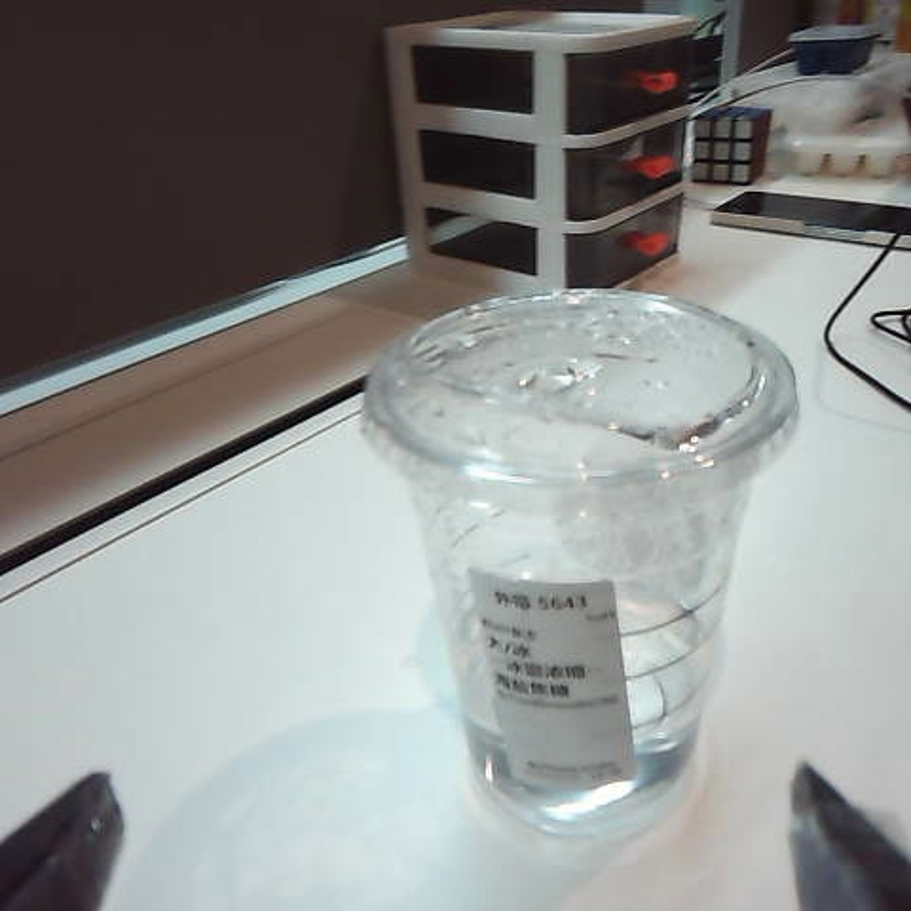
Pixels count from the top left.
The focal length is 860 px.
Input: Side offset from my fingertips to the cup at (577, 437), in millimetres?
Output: Right 17 millimetres
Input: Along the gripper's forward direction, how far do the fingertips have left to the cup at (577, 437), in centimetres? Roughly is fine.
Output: 8 centimetres
